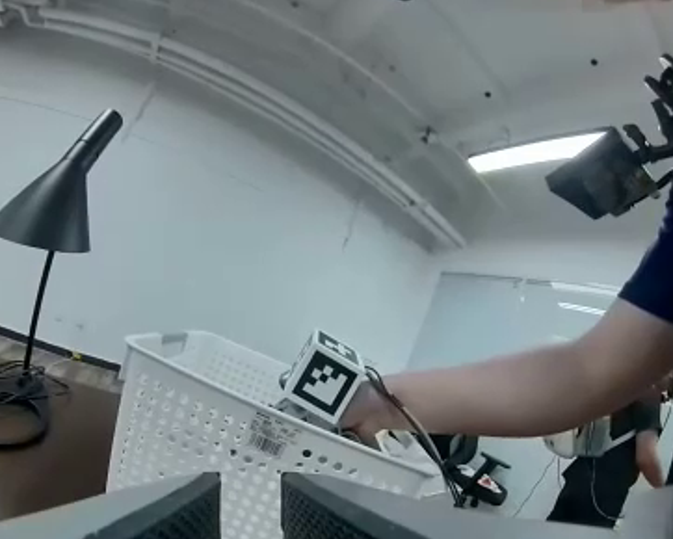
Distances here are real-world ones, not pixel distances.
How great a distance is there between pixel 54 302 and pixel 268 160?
2492mm

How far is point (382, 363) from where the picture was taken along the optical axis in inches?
141.29

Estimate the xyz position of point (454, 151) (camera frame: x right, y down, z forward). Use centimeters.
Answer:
(108.5, -107.7, 260.8)

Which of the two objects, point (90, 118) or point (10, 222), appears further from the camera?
point (90, 118)

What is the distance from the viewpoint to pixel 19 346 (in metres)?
1.338

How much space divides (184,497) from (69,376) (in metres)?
2.474

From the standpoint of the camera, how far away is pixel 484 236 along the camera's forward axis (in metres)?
3.574

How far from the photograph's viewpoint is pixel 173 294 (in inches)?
89.55

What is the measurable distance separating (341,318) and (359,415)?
3008mm

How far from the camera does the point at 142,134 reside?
85.42 inches

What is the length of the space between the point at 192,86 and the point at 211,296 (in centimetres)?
215.2

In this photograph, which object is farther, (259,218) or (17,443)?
(259,218)

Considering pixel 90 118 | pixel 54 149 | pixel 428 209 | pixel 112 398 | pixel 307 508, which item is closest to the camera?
pixel 307 508

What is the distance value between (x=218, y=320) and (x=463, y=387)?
2.561 metres

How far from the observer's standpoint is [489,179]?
3323 millimetres

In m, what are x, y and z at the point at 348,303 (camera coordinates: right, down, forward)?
(0.146, 0.394, 3.326)

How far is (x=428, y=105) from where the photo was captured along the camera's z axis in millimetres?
3095

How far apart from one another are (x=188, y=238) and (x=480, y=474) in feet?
10.446

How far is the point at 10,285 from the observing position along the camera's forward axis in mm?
1416

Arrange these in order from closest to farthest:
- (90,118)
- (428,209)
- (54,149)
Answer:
(54,149) < (90,118) < (428,209)

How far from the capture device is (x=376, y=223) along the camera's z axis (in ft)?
11.794

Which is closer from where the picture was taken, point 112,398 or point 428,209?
point 112,398

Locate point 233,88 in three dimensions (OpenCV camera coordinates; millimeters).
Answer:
(-769, -1594, 2197)
